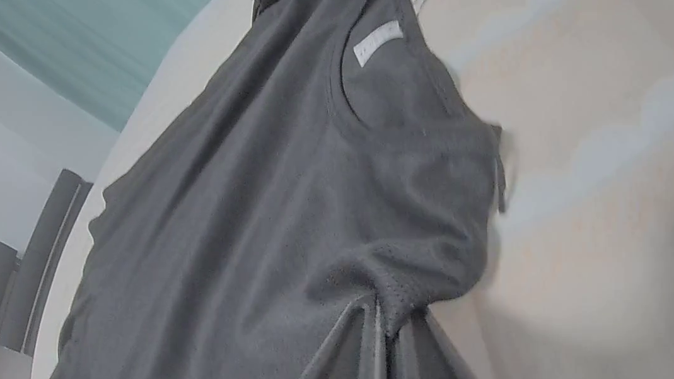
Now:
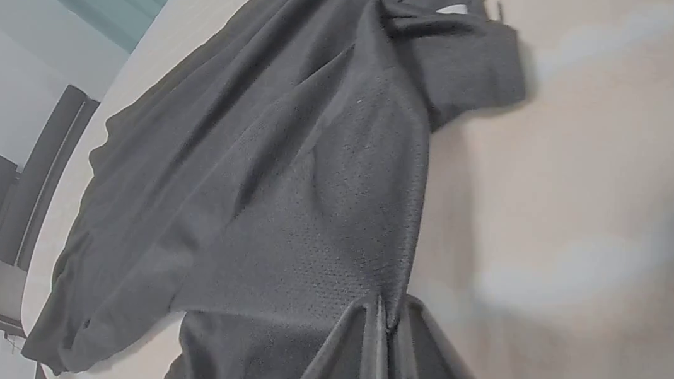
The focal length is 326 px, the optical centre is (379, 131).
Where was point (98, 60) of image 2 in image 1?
[89, 142]
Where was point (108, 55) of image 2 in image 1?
[99, 136]
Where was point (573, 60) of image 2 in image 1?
[488, 42]
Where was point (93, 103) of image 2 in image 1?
[88, 185]
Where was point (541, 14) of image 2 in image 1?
[461, 14]
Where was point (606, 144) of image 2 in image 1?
[522, 98]
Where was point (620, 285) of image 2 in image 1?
[554, 209]
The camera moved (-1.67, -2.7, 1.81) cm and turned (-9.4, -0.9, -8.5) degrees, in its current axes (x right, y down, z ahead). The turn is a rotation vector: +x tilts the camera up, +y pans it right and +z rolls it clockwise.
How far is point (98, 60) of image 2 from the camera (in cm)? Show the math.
Same point in image 1: (89, 142)
Lens distortion: too large to triangulate
Depth ≈ 185.5 cm
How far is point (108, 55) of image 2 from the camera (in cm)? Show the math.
Same point in image 1: (99, 136)
Lens distortion: too large to triangulate
Depth ≈ 191.8 cm
